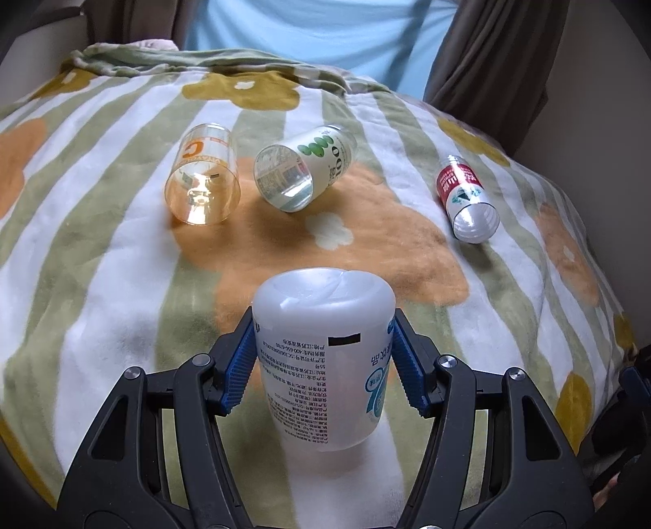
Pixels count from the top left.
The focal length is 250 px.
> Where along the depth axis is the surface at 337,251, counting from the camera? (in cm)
20.2
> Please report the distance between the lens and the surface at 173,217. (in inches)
6.8
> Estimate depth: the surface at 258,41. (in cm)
72.0
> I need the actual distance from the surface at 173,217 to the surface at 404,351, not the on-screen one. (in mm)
187
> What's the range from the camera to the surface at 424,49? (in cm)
79.0
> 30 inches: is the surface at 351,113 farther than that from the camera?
no
